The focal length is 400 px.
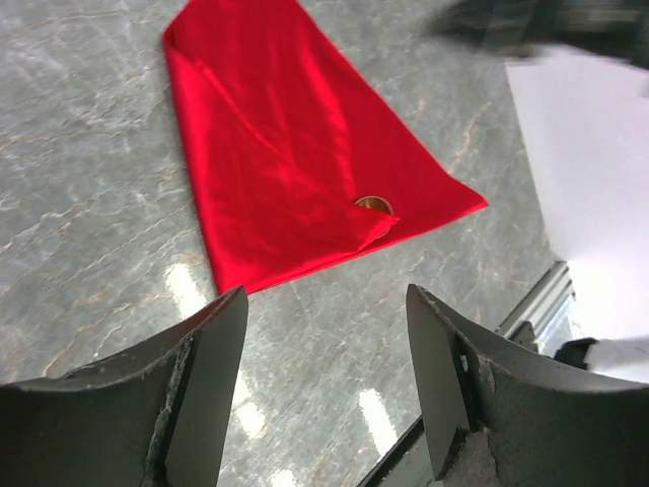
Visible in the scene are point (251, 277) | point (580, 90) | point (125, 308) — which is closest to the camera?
point (125, 308)

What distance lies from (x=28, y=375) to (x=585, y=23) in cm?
47.7

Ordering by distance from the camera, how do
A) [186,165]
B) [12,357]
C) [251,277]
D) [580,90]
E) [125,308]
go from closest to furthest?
[12,357] < [125,308] < [186,165] < [251,277] < [580,90]

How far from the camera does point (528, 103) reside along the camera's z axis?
712 millimetres

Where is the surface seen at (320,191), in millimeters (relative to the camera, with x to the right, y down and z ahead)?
(-10, -57, 422)

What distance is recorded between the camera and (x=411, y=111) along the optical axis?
0.53m

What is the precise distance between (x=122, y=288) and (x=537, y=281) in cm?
69.6

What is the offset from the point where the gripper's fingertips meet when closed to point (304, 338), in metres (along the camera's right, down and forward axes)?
(-0.025, 0.077, 0.258)

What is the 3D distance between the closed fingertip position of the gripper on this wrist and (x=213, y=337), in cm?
5.3

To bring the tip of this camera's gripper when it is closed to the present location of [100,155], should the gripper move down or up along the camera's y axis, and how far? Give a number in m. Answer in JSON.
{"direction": "up", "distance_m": 0.087}

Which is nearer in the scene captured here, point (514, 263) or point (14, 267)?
point (14, 267)

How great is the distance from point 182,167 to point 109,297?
0.394ft

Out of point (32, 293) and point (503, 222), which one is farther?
point (503, 222)

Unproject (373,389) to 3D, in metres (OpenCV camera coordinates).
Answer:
(0.051, 0.168, 0.464)

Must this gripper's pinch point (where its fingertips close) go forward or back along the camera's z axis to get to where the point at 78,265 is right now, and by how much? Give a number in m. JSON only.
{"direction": "forward", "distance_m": 0.139}

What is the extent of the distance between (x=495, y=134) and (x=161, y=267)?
573 millimetres

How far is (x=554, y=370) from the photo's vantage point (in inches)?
2.84

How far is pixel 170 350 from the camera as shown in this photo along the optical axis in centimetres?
8.6

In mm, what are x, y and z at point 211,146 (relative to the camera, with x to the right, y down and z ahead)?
(-104, -86, 347)

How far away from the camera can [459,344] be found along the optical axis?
0.09 meters

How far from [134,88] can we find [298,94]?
0.528ft

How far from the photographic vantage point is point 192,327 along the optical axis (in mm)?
101

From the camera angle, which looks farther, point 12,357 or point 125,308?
point 125,308

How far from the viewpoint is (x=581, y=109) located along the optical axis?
0.66 m

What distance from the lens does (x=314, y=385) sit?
41.3cm

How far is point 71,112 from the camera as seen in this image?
0.29 m

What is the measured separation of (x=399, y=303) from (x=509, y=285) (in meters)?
0.28
